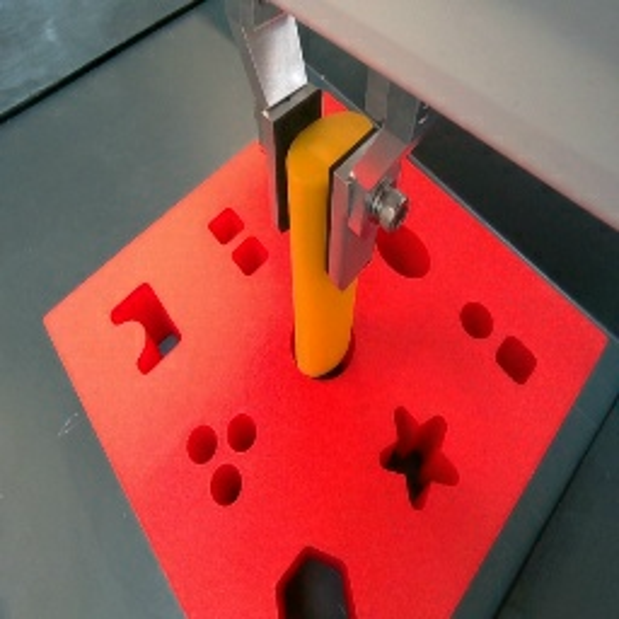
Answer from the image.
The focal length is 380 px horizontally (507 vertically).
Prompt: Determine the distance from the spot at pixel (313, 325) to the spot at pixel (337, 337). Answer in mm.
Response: 15 mm

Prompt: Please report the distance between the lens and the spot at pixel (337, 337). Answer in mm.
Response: 185 mm

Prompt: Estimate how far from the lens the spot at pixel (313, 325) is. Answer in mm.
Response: 177 mm

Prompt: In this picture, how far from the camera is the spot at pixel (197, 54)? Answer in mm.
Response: 398 mm

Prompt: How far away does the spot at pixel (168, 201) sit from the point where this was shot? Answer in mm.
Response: 320 mm

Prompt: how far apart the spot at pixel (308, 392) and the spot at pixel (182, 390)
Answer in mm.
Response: 67 mm

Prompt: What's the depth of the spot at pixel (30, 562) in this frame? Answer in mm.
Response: 216 mm

